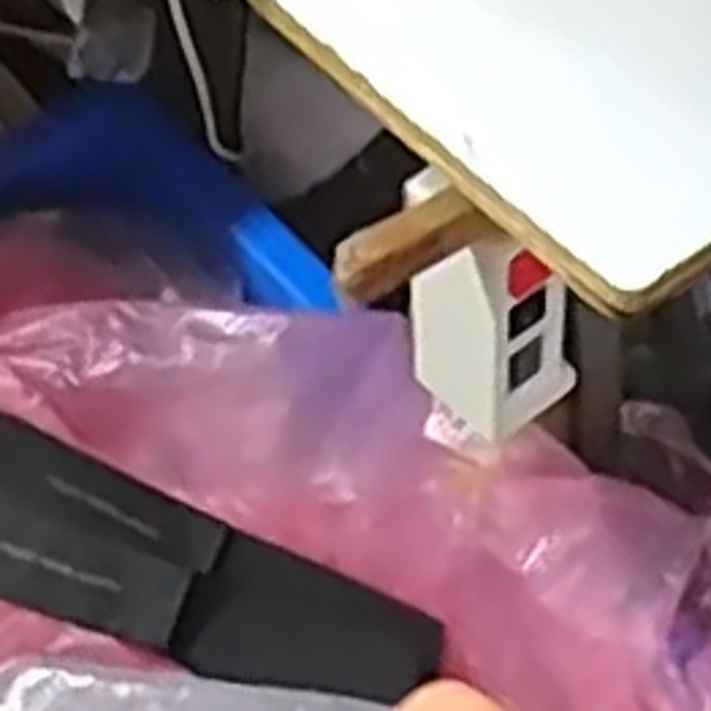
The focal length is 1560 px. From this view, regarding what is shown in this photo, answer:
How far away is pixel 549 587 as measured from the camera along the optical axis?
2.048ft

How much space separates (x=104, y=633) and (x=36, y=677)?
0.099 meters

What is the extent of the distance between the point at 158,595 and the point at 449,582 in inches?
4.87

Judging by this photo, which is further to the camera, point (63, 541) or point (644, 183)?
point (63, 541)

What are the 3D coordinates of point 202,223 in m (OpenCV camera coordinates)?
(-0.079, -0.068, 0.809)

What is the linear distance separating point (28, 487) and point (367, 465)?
0.467 feet

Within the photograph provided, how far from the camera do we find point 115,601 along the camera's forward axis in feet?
2.125

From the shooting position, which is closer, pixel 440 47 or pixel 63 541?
pixel 440 47

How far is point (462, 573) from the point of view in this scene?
2.204 feet

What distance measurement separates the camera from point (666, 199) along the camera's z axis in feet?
1.363

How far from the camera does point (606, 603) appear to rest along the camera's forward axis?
0.622 metres

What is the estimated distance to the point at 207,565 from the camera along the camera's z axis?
0.662 metres

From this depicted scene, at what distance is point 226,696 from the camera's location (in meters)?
0.550

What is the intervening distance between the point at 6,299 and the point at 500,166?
383 millimetres

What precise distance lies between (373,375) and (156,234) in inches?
7.69

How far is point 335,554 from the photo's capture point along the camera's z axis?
0.696 metres

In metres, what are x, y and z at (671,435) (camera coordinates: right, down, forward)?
(0.139, 0.035, 0.686)

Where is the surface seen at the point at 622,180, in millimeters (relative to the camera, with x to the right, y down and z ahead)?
(72, -47, 419)

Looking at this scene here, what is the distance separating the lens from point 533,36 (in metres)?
0.447

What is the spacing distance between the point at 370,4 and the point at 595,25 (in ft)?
0.217
